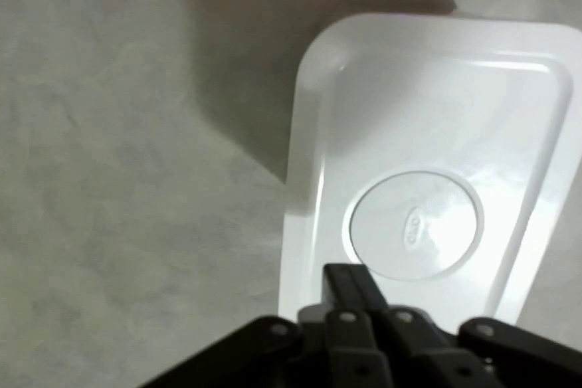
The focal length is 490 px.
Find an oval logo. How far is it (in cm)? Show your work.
Pixel: (413, 223)
Edge pixels: (414, 208), (414, 250)
Size in the image = 250 - 208 = 42 px
Actual size ≈ 3.2 cm
Distance = focal length · actual size / size in the image = 490 · 3.2 / 42 = 37.3 cm
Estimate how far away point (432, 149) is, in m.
0.324
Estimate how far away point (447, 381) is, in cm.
9.5
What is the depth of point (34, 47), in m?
0.350
